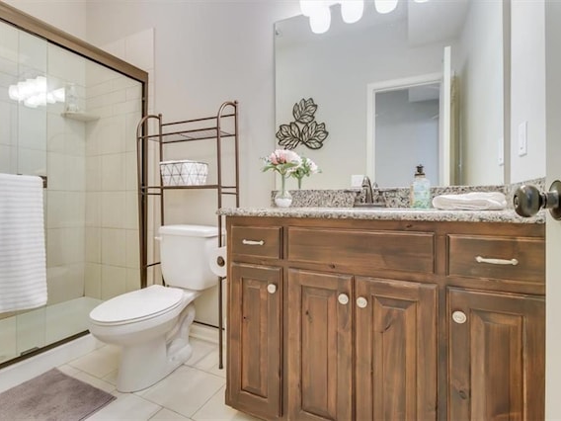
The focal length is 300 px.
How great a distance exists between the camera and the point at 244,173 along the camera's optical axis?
1.88 metres

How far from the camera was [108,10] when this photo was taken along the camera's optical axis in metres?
2.38

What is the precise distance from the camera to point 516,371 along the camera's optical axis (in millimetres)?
866

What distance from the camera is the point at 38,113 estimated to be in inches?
75.0

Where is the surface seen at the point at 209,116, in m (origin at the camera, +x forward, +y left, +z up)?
(1.98, 0.48, 0.64)

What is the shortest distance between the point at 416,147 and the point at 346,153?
344 millimetres

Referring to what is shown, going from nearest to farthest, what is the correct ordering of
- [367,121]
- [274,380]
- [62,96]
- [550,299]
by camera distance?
[550,299] → [274,380] → [367,121] → [62,96]

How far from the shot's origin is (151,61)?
2.17 m

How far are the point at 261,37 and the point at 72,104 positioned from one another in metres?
1.47

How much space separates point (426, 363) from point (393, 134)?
1051mm

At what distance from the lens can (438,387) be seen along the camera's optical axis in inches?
37.0

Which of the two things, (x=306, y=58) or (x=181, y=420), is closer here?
(x=181, y=420)

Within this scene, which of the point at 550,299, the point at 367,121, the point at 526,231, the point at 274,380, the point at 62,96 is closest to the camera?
the point at 550,299

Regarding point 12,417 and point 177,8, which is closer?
point 12,417

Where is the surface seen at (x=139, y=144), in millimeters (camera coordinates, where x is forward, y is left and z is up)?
(2001, 973, 453)

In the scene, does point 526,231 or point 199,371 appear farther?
point 199,371

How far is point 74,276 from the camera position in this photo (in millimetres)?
2203

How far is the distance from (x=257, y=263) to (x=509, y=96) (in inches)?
49.4

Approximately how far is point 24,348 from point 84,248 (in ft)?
2.66

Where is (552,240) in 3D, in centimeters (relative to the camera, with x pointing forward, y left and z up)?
(54, -48, -5)

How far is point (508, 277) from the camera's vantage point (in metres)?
0.86

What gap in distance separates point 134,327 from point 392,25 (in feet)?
6.40

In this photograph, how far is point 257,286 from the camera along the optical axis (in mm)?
1205
